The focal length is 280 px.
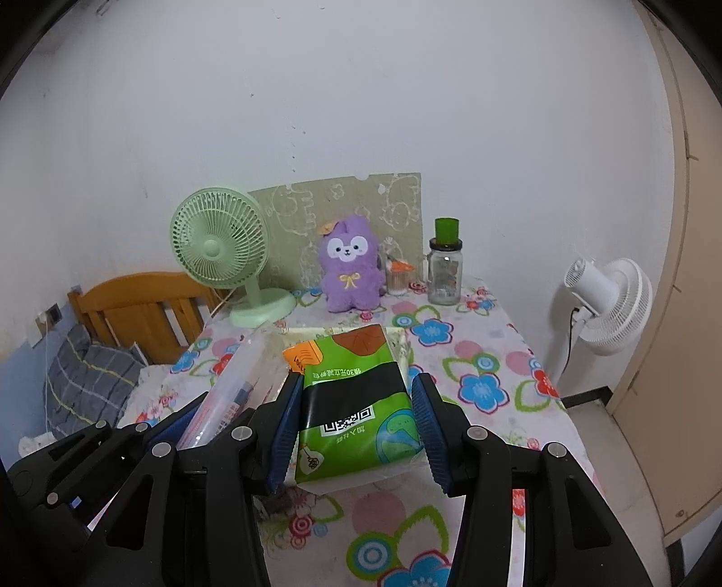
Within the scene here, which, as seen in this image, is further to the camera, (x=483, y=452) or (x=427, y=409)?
(x=427, y=409)

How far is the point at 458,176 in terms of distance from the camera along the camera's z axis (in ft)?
1.926

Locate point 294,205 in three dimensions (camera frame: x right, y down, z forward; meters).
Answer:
(-0.158, -0.257, 0.641)

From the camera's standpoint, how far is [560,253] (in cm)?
65.5

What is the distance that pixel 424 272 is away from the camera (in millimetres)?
708

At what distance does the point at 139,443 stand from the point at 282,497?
23.8 cm

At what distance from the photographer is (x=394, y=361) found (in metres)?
0.121

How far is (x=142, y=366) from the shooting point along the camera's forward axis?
0.778 metres

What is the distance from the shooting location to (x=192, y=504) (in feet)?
0.198

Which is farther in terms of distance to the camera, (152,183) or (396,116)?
(152,183)

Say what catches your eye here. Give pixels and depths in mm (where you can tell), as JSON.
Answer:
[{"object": "small cup", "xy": [397, 276], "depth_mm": 631}, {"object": "green desk fan", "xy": [221, 253], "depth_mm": 466}, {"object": "white fan", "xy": [609, 303]}, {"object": "clear pack", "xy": [230, 398]}, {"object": "purple plush toy", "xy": [350, 267], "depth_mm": 590}, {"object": "green lid", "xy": [446, 231], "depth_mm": 525}]

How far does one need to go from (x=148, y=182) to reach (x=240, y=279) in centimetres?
50.6

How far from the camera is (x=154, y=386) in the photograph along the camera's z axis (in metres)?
0.554

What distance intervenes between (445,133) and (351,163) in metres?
0.237

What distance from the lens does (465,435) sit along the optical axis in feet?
0.243

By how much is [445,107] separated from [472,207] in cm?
26.0

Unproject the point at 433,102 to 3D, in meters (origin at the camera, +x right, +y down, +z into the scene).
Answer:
(0.174, -0.481, 0.498)
